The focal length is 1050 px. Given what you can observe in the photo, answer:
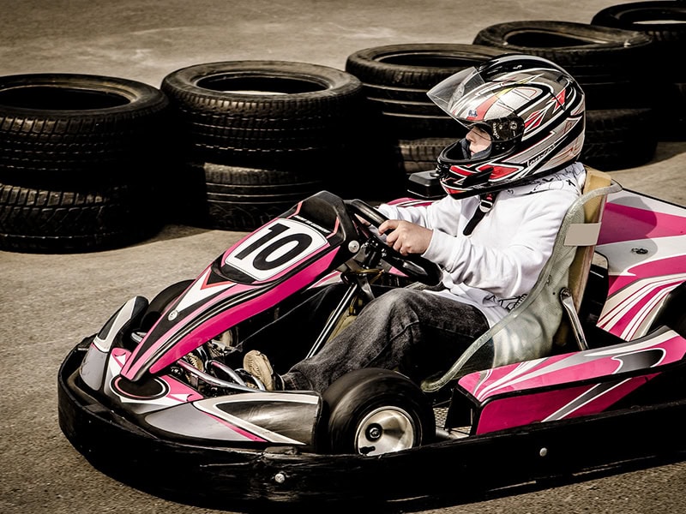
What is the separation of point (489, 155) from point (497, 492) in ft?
3.26

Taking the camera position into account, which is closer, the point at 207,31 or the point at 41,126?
the point at 41,126

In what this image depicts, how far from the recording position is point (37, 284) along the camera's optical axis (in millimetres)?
4402

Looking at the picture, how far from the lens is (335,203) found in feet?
10.3

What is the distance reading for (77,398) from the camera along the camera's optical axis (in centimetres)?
292

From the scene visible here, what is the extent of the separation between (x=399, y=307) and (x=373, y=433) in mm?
404

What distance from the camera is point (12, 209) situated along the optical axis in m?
4.68

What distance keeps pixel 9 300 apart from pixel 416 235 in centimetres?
196

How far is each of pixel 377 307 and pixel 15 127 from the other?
7.47 ft

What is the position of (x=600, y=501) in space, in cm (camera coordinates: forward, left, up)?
(289, -71, -67)

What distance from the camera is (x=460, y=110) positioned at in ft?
10.5

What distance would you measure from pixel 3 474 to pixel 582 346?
5.58 feet

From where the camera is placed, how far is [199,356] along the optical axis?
3100 millimetres

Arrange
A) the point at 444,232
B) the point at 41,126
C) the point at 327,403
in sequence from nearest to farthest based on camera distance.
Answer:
1. the point at 327,403
2. the point at 444,232
3. the point at 41,126

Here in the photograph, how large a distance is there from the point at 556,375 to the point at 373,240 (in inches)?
26.8

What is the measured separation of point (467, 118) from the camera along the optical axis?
3.19 m

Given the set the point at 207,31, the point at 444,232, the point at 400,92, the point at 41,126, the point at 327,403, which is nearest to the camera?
the point at 327,403

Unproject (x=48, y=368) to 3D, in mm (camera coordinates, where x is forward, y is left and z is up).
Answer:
(3613, 1010, -384)

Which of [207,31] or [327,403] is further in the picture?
[207,31]

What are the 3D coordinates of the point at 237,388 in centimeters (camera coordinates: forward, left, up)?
(279, 28, -35)

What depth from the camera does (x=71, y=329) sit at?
3961mm

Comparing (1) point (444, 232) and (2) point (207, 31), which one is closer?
(1) point (444, 232)

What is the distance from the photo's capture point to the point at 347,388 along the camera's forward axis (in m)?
2.73
